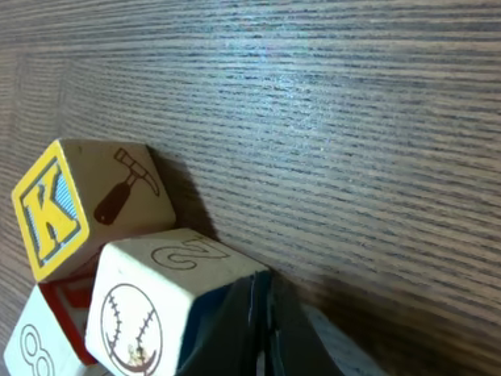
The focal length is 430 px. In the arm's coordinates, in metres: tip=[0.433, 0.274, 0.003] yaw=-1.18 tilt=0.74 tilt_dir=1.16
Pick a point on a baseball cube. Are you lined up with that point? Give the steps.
Baseball cube: at (150, 299)
Going straight down, the gripper lands at: (289, 284)
Error right in the image ≈ -0.017 m
Error up in the image ≈ 0.001 m
Image right, in the arm's axes = (cos(yaw), sin(yaw)) = (cos(-1.18), sin(-1.18)) = (0.381, -0.925)
Image up, in the arm's axes = (-sin(yaw), cos(yaw)) = (0.925, 0.381)
Move = error right * image right + error up * image up = -0.017 * (0.381, -0.925) + 0.001 * (0.925, 0.381) = (-0.006, 0.016) m
Goal = tip + move = (0.433, 0.274) + (-0.006, 0.016) = (0.427, 0.290) m
Distance to move = sqrt((-0.006)^2 + 0.016^2) = 0.017 m
Lined up (within 0.02 m)? 0.017 < 0.02, so yes
